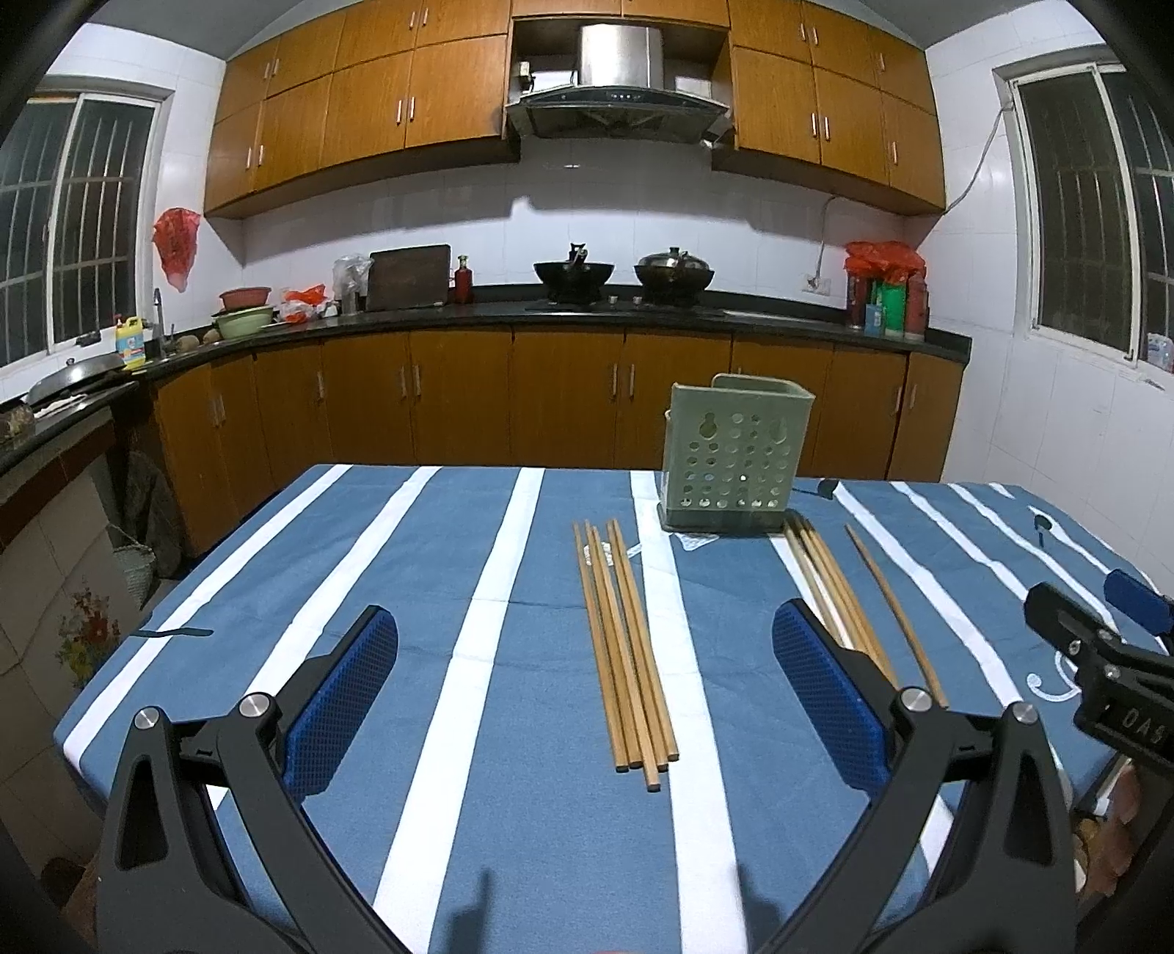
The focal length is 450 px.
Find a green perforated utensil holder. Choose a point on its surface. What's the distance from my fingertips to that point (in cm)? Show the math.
Where the fingertips would meet: at (585, 594), depth ~ 13.1 cm
Green perforated utensil holder: at (735, 435), depth ~ 40.1 cm
Forward = object depth - fingertip depth = 40.1 - 13.1 = 27.0 cm
Right of the fingertips ~ 13.8 cm
Down from the fingertips ~ -7.2 cm
Distance = sqrt(forward**2 + right**2 + down**2) = sqrt(27.0**2 + 13.8**2 + (-7.2)**2) = 31.2 cm
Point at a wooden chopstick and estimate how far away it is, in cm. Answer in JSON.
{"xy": [588, 588], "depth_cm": 35.6}
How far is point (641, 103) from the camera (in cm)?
127.7
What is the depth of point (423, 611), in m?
0.32
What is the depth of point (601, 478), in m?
0.55
